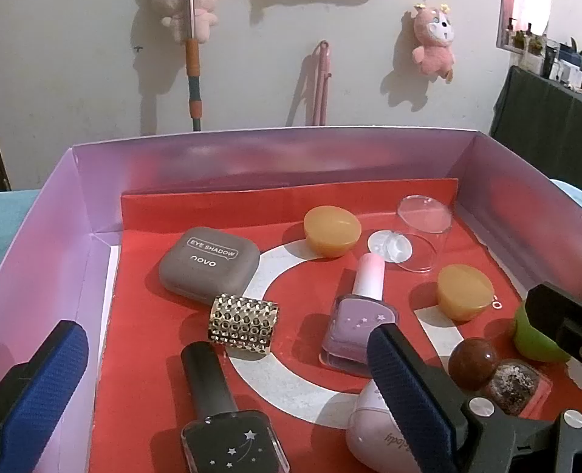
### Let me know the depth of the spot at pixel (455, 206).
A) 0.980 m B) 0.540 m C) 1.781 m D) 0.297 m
D)

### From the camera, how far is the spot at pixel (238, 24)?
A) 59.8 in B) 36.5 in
B)

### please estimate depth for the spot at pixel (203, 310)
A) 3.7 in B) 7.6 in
B)

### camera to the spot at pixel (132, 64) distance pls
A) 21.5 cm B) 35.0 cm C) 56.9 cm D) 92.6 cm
D)

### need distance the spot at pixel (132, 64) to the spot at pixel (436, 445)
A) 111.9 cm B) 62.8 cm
A)

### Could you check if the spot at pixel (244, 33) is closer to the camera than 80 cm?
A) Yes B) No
B)

